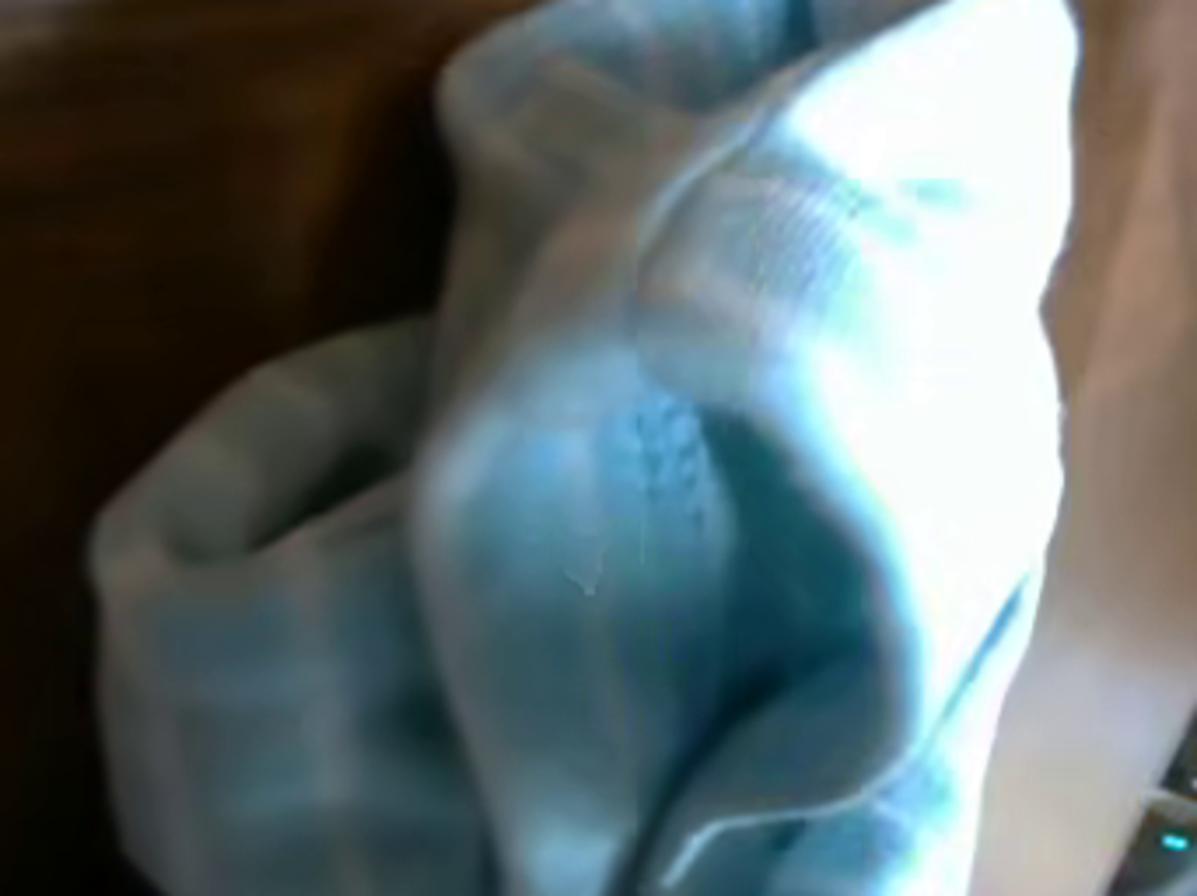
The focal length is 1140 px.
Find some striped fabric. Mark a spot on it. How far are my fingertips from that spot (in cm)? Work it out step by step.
Where the fingertips would meet: at (740, 877), depth ≈ 9.5 cm
Striped fabric: at (565, 572), depth ≈ 7.0 cm
Forward = object depth − fingertip depth = 7.0 − 9.5 = -2.5 cm
Right of the fingertips ≈ -1.1 cm
Down from the fingertips ≈ -2.8 cm
Total distance = √(forward² + right² + down²) = √((-2.5)² + (-1.1)² + (-2.8)²) = 3.9 cm
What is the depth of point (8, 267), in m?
0.07
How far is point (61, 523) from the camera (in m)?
0.07
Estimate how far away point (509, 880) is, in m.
0.08
